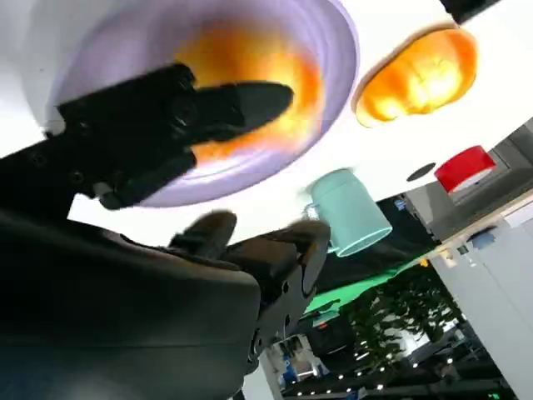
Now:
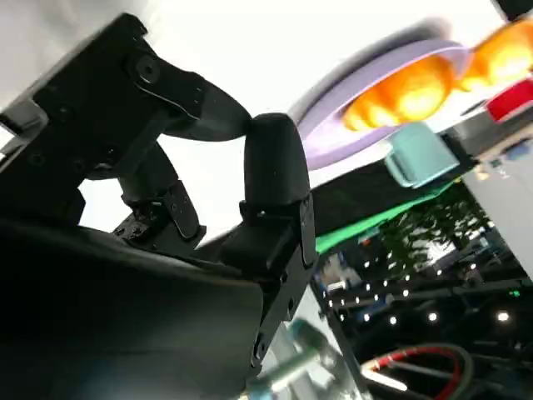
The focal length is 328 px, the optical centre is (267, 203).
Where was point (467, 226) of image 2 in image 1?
[441, 316]
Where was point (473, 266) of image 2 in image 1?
[449, 361]
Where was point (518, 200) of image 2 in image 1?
[488, 290]
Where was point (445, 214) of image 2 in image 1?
[417, 301]
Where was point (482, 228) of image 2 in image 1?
[456, 320]
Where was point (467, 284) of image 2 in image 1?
[444, 382]
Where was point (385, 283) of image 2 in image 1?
[358, 374]
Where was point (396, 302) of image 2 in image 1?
[369, 397]
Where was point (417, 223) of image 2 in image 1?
[389, 309]
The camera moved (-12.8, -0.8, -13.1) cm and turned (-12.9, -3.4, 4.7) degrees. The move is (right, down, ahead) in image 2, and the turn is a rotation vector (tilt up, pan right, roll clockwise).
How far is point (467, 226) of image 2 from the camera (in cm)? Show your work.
Match in image 1: (441, 316)
Lens distortion: small
Without the rotation = (441, 316) rotated by (12.9, 3.4, -4.7) degrees = (464, 226)
Parallax in x = 464 - 467 = -3 px, too small to triangulate
Depth ≈ 390.3 cm
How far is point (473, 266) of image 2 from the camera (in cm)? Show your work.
Match in image 1: (449, 361)
Lens distortion: small
Without the rotation = (449, 361) rotated by (12.9, 3.4, -4.7) degrees = (470, 266)
Parallax in x = 470 - 473 = -3 px, too small to triangulate
Depth ≈ 395.1 cm
